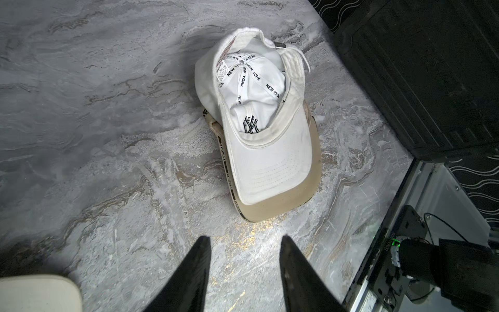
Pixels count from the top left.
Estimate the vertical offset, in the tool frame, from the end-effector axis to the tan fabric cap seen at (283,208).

down by 122mm

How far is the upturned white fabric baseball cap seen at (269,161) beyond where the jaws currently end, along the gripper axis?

183mm

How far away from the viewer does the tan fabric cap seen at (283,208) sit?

284mm

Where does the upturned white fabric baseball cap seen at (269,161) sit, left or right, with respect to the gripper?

right

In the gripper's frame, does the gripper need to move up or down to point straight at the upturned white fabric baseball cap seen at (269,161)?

down

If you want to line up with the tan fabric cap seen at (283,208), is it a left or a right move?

right

